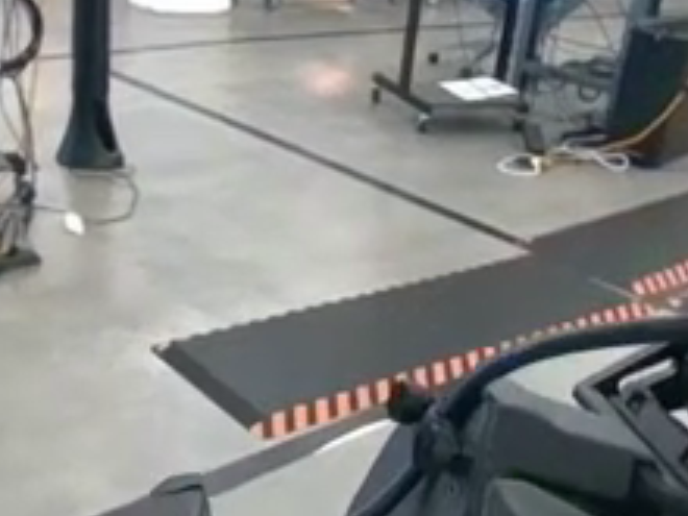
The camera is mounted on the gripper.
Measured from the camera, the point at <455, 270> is 3.25 m away.
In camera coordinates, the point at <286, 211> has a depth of 3.58 m.
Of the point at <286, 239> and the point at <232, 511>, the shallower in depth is the point at <232, 511>.
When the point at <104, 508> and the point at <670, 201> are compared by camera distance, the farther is the point at <670, 201>.
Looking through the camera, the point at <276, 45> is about 5.82 m away.
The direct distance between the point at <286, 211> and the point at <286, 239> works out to 0.25 m.
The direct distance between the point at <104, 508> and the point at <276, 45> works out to 4.19 m.
